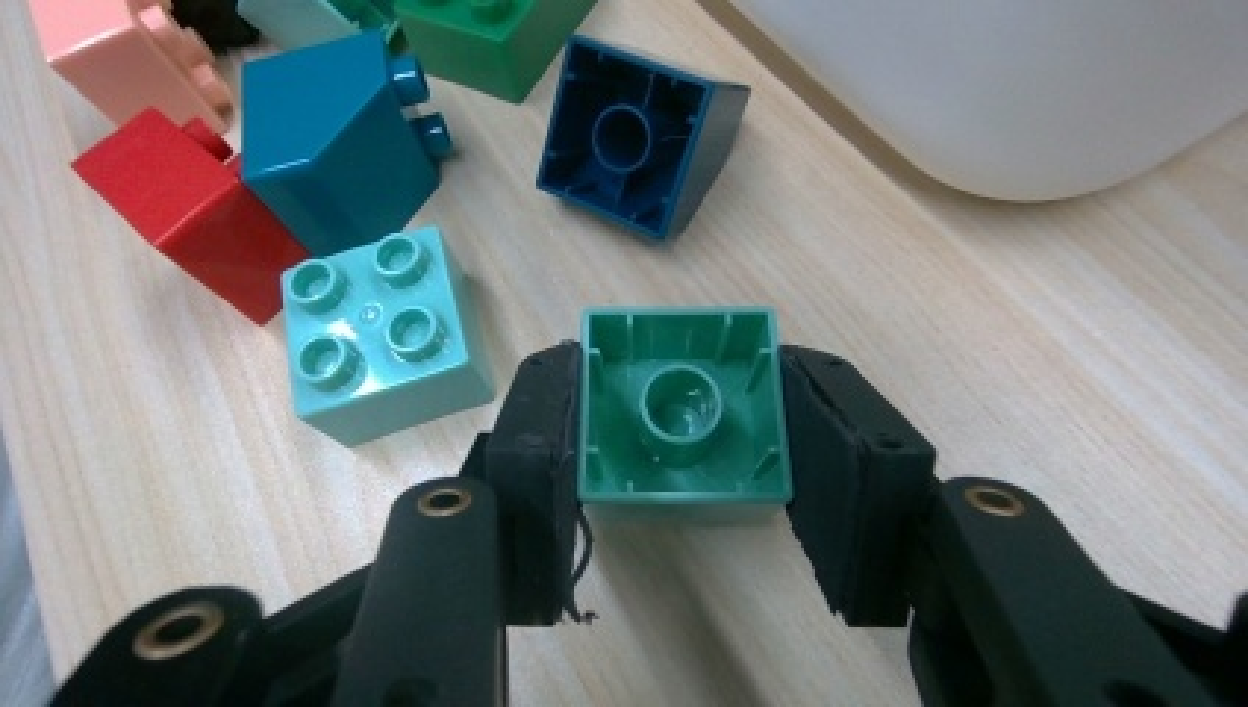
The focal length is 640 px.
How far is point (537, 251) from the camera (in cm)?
14.2
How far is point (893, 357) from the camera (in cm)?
12.5
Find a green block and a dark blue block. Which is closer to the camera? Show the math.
Green block: at (681, 399), depth ≈ 10.0 cm
Dark blue block: at (649, 119), depth ≈ 12.6 cm
Depths: 10.0 < 12.6
Answer: green block
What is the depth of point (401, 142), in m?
0.135
